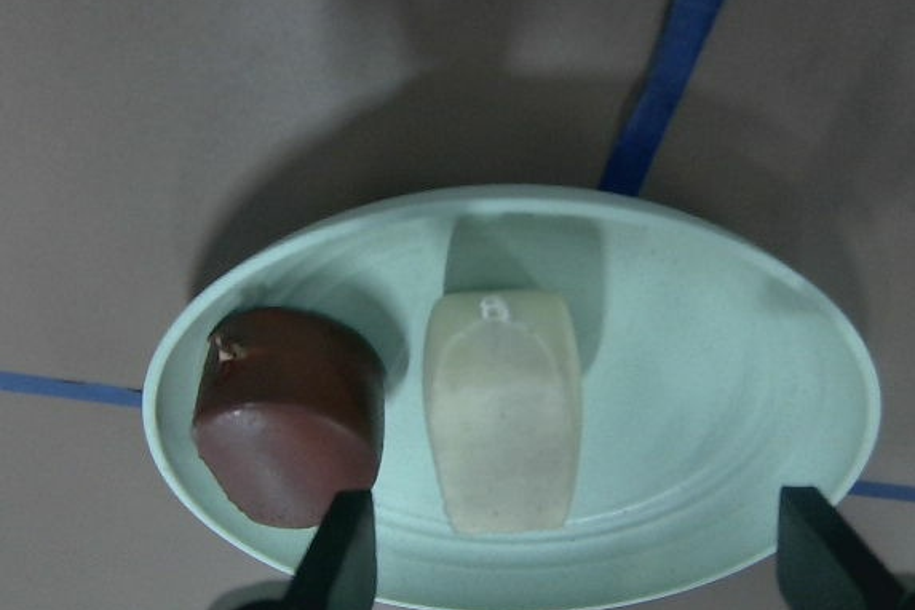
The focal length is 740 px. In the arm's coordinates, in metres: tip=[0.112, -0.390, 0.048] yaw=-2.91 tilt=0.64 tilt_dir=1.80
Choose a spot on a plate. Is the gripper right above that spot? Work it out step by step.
Plate: pixel (728, 382)
Going straight down, the gripper lands at: (568, 451)
Error right in the picture: about 0.051 m
Error up in the picture: about -0.025 m, ignoring height (the point only appears above the landing spot because of the viewpoint)
Picture right, in the arm's axes = (cos(yaw), sin(yaw)) = (cos(-2.91), sin(-2.91)) = (-0.973, -0.230)
Picture up, in the arm's axes = (-sin(yaw), cos(yaw)) = (0.230, -0.973)
Move = error right * picture right + error up * picture up = 0.051 * (-0.973, -0.230) + (-0.025) * (0.230, -0.973) = (-0.055, 0.013) m
Goal = tip + move = (0.112, -0.390) + (-0.055, 0.013) = (0.057, -0.377) m
Distance to move = sqrt((-0.055)^2 + 0.013^2) = 0.057 m
Lined up (within 0.02 m)? 0.057 >= 0.02, so no
